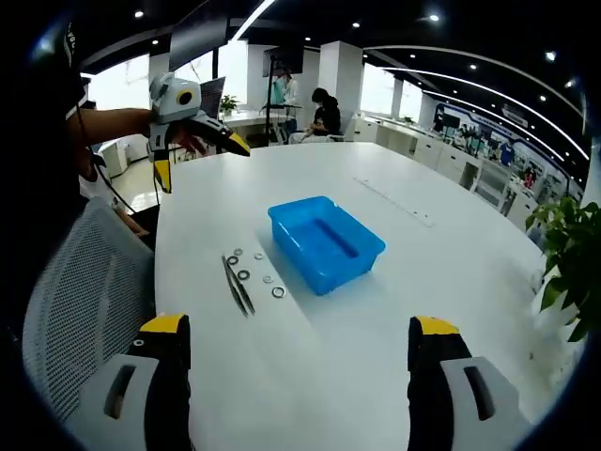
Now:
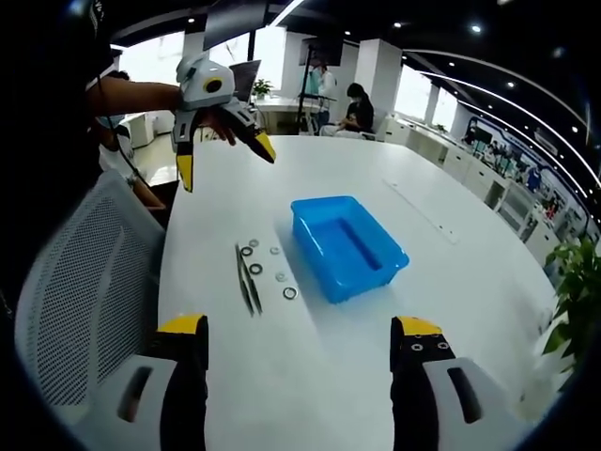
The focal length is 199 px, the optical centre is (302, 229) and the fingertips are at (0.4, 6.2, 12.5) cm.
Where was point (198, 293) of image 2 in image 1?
[192, 304]
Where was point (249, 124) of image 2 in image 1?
[220, 128]
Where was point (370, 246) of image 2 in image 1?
[347, 239]
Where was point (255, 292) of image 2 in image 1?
[246, 295]
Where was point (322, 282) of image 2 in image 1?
[307, 278]
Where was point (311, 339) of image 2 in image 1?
[302, 332]
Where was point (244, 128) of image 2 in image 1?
[216, 132]
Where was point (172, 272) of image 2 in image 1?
[164, 289]
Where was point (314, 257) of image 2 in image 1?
[296, 256]
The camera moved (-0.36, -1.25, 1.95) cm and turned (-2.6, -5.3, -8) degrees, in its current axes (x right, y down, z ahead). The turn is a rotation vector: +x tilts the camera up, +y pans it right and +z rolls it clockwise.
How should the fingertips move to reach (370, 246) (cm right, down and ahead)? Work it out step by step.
Match in image 1: (347, 239)
Lens distortion: small
With the camera's turn undone = (347, 239) rotated by (2.6, 5.3, 8) degrees = (365, 238)
Shift in y = 238 - 246 = -8 px, too small to triangulate
Estimated depth ~ 31.6 cm
Right of the camera ~ 11.3 cm
Down from the camera ~ 2.8 cm
From the fingertips = (right, down, depth) - fingertips = (11.3, 2.8, 31.6) - (0.4, 6.2, 12.5) = (10.9, -3.4, 19.1) cm
Between the fingers? no
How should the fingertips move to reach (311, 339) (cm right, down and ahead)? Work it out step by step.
Match in image 1: (302, 332)
Lens distortion: too large to triangulate
Estimated depth ~ 20.3 cm
Right of the camera ~ 1.0 cm
Down from the camera ~ 12.6 cm
From the fingertips = (right, down, depth) - fingertips = (1.0, 12.6, 20.3) - (0.4, 6.2, 12.5) = (0.6, 6.4, 7.8) cm
Between the fingers? no
